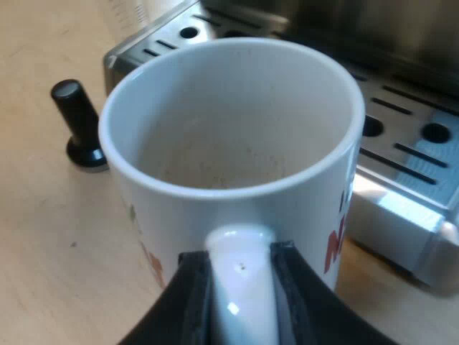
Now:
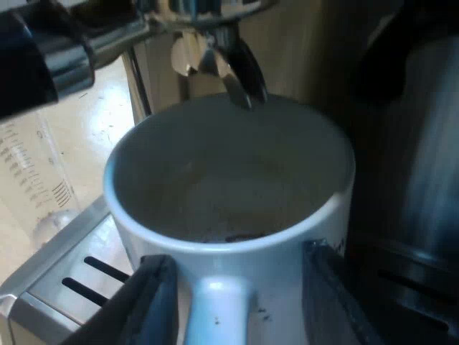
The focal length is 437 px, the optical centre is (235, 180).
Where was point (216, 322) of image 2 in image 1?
moved
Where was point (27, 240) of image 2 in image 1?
hidden
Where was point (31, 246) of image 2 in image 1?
hidden
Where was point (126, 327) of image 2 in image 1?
on the gripper
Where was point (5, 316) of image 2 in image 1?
[111, 70]
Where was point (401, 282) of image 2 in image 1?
[347, 64]
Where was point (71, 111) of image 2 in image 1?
out of view
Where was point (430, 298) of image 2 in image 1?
[361, 71]
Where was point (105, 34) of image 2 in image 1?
out of view
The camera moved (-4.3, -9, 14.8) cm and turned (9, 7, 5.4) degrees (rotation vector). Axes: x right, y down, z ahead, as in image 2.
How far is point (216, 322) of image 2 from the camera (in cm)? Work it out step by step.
In image 1: it moved, so can't triangulate
Depth ≈ 10.5 cm
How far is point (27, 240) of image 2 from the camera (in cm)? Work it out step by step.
In image 1: hidden, so can't triangulate
Depth ≈ 32.8 cm
